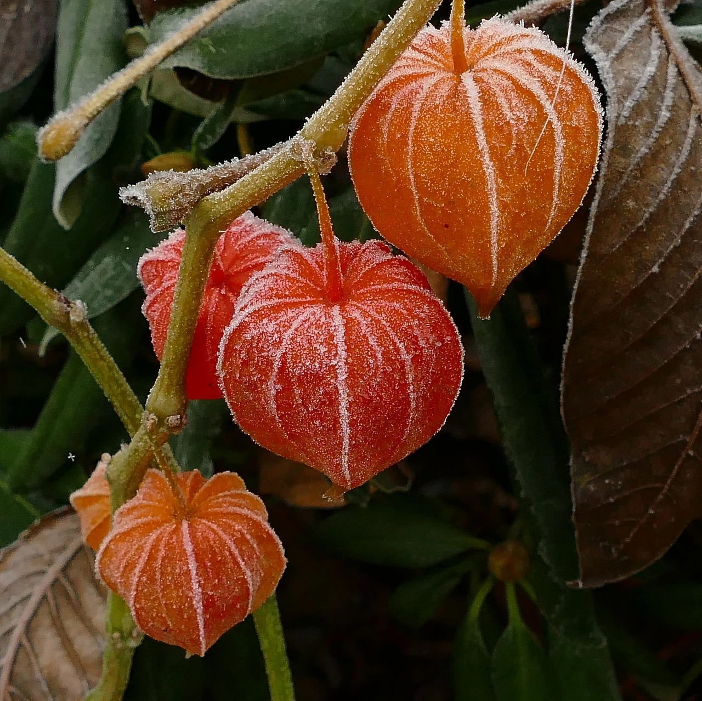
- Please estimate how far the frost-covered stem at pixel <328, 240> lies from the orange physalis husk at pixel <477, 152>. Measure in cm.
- 3.1cm
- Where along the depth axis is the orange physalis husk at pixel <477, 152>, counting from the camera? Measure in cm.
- 21.1cm
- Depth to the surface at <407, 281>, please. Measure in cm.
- 22.4cm
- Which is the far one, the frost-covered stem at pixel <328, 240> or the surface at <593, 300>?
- The surface at <593, 300>
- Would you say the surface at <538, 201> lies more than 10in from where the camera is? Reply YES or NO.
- NO
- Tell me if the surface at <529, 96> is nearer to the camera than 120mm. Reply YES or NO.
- NO
